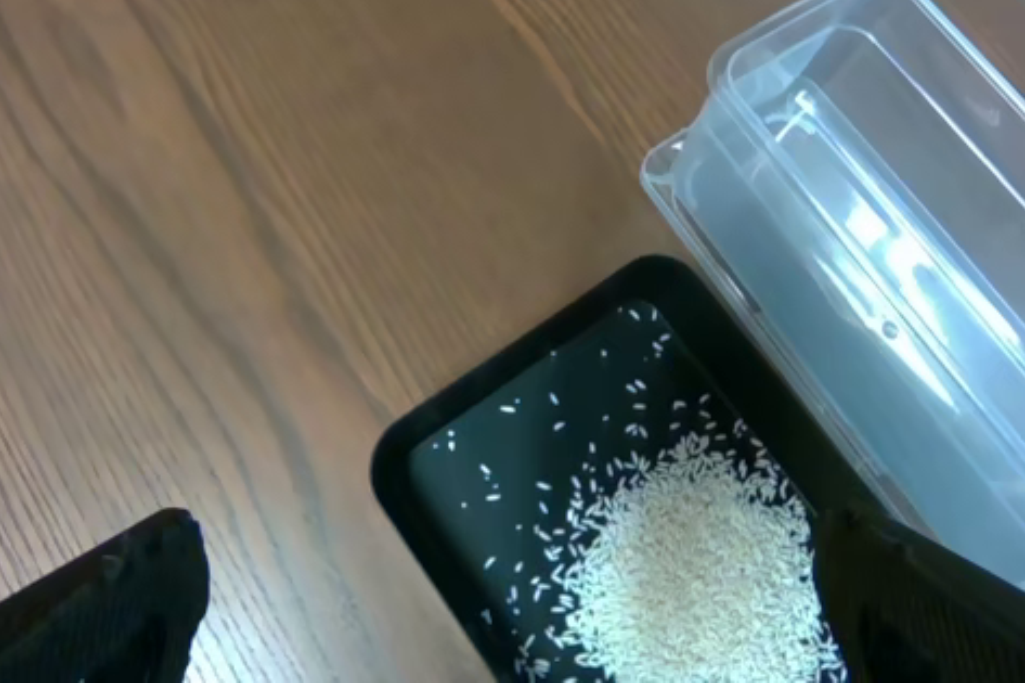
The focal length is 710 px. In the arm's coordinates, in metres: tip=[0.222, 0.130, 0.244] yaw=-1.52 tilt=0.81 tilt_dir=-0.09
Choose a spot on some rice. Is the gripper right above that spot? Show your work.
Rice: at (683, 564)
Spot straight below the gripper: (420, 546)
Gap right in the image ~ 0.128 m
Gap up in the image ~ -0.007 m
Image right, in the arm's axes = (cos(yaw), sin(yaw)) = (cos(-1.52), sin(-1.52)) = (0.051, -0.999)
Image up, in the arm's axes = (-sin(yaw), cos(yaw)) = (0.999, 0.051)
Move = gap right * image right + gap up * image up = 0.128 * (0.051, -0.999) + (-0.007) * (0.999, 0.051) = (0.000, -0.128) m
New position = tip + move = (0.222, 0.130) + (0.000, -0.128) = (0.222, 0.002) m
Length of the move = sqrt(0.000**2 + (-0.128)**2) = 0.128 m
Lined up (within 0.02 m)? 0.128 >= 0.02, so no
